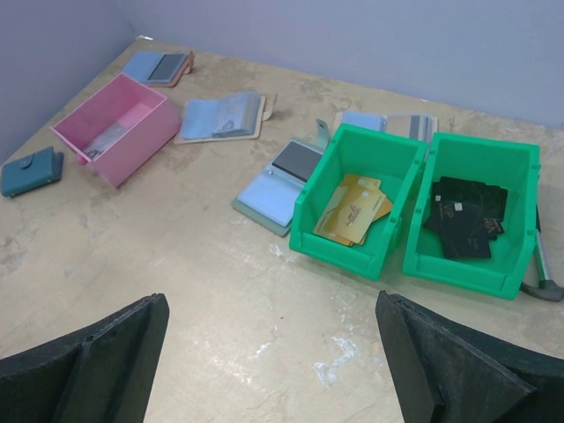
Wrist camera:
camera fixed. does the dark teal wallet move left or right to get centred horizontally? right
To get the pink bin @ (x=103, y=122) to the horizontal middle of the wrist-camera image, which way does it need to be moved sideways? right
